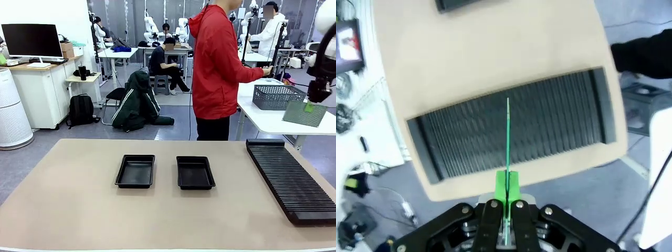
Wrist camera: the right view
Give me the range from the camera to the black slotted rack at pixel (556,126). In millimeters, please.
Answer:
422mm
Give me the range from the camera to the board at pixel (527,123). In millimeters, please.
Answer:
426mm
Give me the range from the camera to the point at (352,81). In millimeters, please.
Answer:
587mm
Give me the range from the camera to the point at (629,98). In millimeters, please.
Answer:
1016mm
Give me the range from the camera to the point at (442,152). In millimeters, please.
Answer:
455mm
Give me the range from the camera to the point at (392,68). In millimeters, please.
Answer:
433mm
